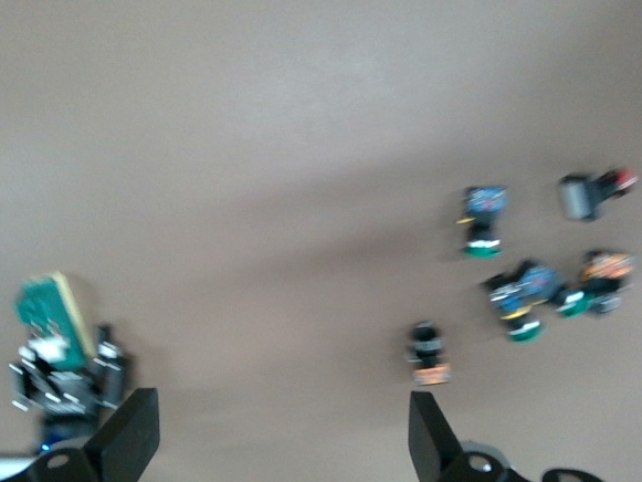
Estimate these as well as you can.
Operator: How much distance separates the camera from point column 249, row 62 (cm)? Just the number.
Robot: 47.1
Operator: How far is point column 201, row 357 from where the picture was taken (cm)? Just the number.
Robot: 57.0
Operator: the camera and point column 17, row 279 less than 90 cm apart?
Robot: yes
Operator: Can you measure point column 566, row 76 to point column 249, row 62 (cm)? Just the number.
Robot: 34.3
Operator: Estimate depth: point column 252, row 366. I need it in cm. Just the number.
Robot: 57.0
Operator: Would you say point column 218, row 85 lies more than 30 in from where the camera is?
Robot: no
